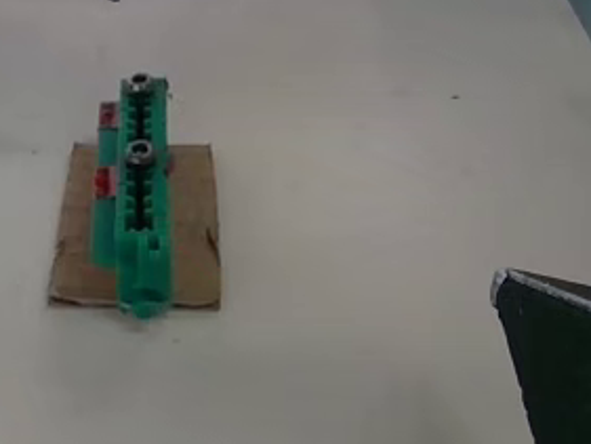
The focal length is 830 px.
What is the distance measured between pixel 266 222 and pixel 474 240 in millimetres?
37

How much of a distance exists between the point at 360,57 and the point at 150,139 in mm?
68

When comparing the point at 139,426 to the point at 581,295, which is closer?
the point at 581,295

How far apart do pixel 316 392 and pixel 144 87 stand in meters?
0.06

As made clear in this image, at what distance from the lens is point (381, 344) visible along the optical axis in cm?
13.5

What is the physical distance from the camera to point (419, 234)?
0.506 feet

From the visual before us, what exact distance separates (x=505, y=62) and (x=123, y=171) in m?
0.10

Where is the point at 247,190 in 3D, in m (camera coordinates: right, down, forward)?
(-0.010, -0.006, 0.160)

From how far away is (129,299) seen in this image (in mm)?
130

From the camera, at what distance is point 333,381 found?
128 mm

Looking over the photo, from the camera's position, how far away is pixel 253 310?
138 millimetres

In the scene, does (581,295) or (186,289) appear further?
(186,289)

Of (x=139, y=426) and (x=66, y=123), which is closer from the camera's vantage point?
(x=139, y=426)

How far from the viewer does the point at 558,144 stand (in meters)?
0.18

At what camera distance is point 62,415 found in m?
0.12

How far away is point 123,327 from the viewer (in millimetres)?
132

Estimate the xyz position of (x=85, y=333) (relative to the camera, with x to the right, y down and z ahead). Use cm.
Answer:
(-3.4, 1.8, 13.0)

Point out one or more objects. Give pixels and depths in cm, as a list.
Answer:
- green-and-brown block (139, 219): 13.4 cm
